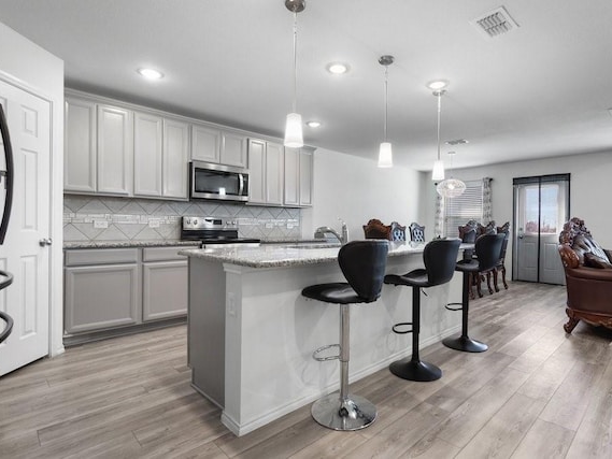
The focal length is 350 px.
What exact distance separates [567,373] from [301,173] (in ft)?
13.3

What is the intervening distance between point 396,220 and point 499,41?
5.44 m

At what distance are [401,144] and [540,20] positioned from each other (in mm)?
3535

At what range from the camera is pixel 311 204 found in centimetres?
563

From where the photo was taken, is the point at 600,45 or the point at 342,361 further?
the point at 600,45

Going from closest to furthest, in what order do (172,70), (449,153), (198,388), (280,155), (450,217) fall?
(198,388), (172,70), (280,155), (449,153), (450,217)

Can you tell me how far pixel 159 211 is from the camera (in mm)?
4322

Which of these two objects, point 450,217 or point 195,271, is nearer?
point 195,271

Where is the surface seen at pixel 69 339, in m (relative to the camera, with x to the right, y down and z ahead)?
(-2.14, 0.99, 3.26)

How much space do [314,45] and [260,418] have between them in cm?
256

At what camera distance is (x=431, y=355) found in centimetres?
299

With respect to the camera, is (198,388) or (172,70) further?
(172,70)

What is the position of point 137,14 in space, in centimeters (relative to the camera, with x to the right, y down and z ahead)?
(-110, -140, 233)

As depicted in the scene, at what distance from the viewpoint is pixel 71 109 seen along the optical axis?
11.2 feet

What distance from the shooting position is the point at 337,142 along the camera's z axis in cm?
574

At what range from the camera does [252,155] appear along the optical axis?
4805 millimetres

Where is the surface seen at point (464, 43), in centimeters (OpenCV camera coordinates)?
(118, -138, 255)

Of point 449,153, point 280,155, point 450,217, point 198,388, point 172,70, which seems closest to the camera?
point 198,388

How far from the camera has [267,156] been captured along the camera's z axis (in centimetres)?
498

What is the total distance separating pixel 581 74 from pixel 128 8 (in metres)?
3.64

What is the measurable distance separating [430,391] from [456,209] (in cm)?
655

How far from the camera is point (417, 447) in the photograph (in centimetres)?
174

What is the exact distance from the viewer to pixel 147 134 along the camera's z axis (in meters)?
3.88
